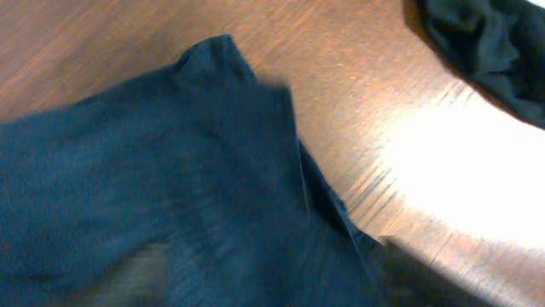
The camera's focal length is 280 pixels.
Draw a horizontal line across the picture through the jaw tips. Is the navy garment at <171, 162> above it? Yes.
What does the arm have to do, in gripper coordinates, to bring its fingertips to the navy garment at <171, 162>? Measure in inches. Left: 3.6 inches, then down: 1.8 inches, then forward: 5.9 inches.
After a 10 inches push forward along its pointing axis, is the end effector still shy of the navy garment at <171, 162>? No.
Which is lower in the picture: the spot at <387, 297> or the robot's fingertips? The spot at <387, 297>.
